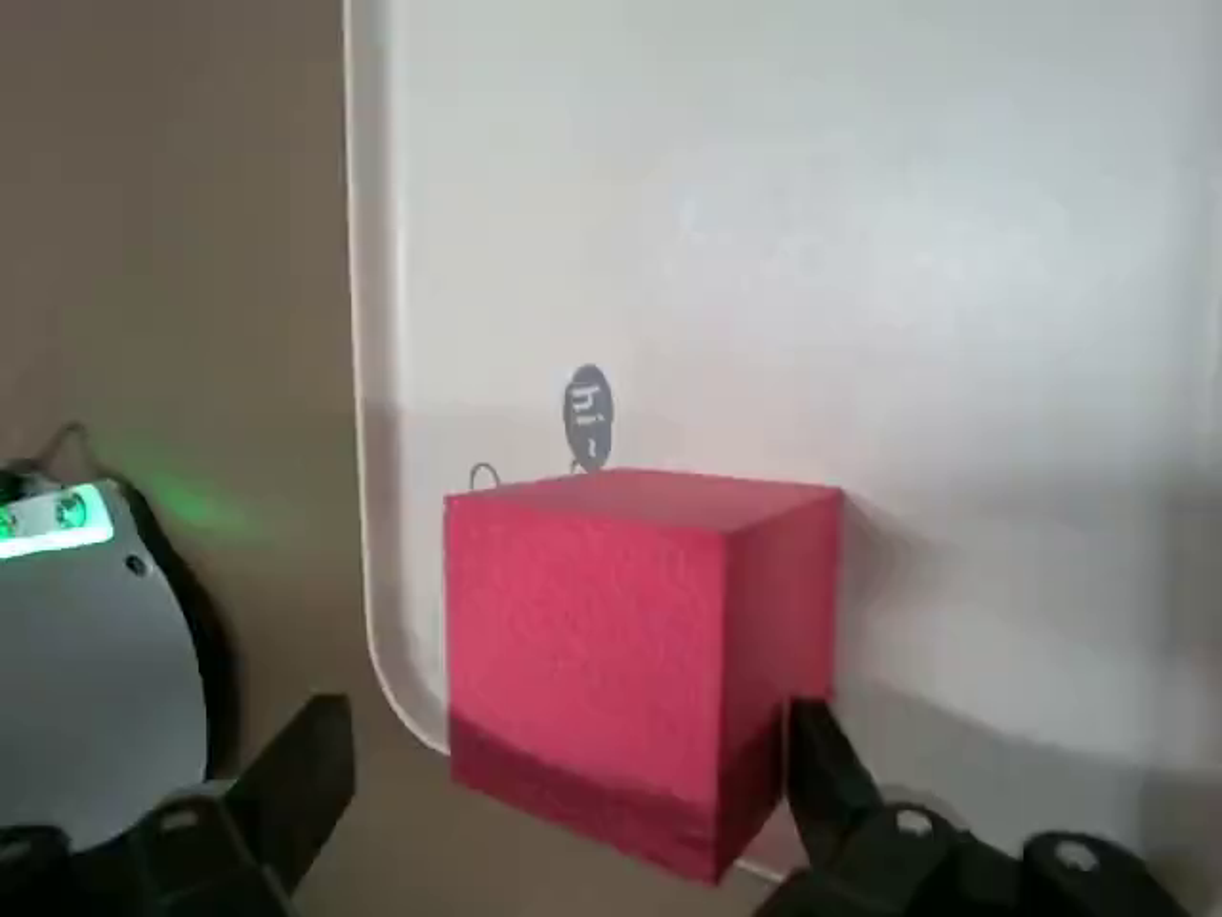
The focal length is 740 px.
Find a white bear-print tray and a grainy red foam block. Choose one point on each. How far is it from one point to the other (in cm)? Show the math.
White bear-print tray: at (888, 253), depth ≈ 15.4 cm
Grainy red foam block: at (638, 616), depth ≈ 12.4 cm
Offset in the image plane ≈ 8.8 cm
Depth offset = 15.4 - 12.4 = 3.0 cm
Straight-line distance = sqrt(offset in the image plane^2 + depth offset^2) = sqrt(8.8^2 + 3.0^2) = 9.3 cm
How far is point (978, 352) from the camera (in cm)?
14.7
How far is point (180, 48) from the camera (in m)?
0.29
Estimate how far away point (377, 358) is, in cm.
23.8
